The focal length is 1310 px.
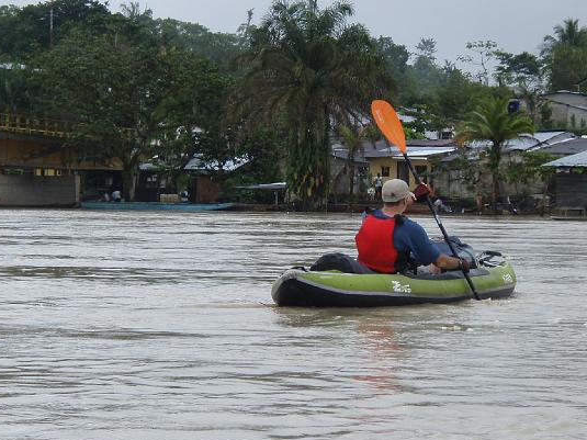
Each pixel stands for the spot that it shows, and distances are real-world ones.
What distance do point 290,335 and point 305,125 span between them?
44814 mm

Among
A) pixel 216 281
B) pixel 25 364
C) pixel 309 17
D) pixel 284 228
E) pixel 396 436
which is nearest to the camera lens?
pixel 396 436

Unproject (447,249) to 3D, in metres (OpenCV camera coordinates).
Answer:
(1.53, 0.30, 13.08)

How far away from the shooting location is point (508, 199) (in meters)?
55.7

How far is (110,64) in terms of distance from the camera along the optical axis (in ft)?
206

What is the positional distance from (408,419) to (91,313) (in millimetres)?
5786

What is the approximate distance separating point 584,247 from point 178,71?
38374 millimetres

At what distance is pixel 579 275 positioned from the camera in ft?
57.4

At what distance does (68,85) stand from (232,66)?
11.9 meters

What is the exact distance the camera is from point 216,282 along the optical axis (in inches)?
612

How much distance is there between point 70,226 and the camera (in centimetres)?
3587

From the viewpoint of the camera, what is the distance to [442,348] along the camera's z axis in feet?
30.3

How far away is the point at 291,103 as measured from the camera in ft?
176

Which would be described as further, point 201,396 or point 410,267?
point 410,267

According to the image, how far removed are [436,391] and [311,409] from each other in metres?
0.95

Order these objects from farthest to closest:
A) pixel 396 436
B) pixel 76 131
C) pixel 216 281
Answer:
pixel 76 131, pixel 216 281, pixel 396 436

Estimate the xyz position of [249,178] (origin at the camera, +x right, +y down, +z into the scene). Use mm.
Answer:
(-2154, -2046, 64501)

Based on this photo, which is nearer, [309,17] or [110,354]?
[110,354]

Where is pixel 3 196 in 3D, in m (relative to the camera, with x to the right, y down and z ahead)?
(-15.05, -1.20, 68.36)

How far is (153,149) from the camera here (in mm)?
64255

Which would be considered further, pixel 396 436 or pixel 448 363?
pixel 448 363

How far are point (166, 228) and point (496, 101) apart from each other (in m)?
22.4

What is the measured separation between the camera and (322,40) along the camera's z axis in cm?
5355
